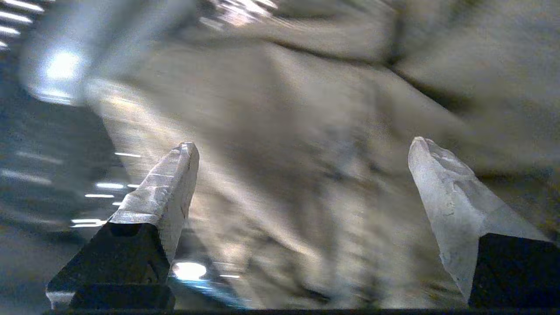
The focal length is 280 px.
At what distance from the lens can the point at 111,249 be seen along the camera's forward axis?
69 mm

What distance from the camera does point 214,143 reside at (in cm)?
19.7

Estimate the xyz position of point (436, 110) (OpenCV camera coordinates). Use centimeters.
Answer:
(9.7, -3.0, 17.3)

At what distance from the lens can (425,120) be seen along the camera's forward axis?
17.6 cm

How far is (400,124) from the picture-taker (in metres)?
0.183

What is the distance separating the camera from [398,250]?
0.174 meters

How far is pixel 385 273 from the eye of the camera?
0.578ft

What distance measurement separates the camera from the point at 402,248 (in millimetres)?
173

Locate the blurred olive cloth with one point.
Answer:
[306,100]

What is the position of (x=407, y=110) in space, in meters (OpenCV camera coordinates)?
(0.082, -0.030, 0.180)

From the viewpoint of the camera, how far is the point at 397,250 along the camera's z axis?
17.5 cm
